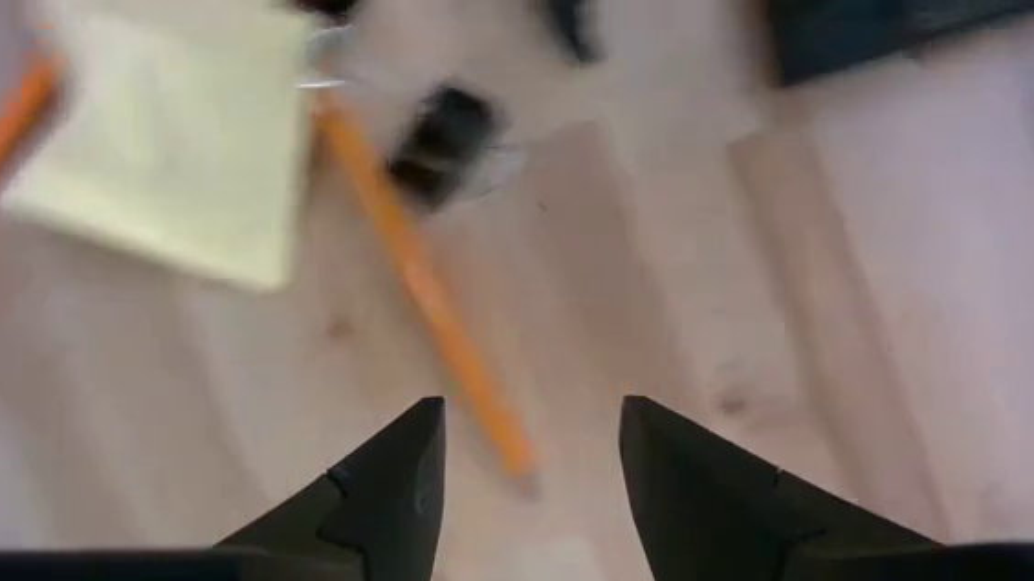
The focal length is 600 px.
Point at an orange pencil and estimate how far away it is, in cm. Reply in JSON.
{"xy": [354, 154], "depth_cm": 16.7}
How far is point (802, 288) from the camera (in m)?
0.172
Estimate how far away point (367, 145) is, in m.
0.170
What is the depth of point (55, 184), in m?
0.171
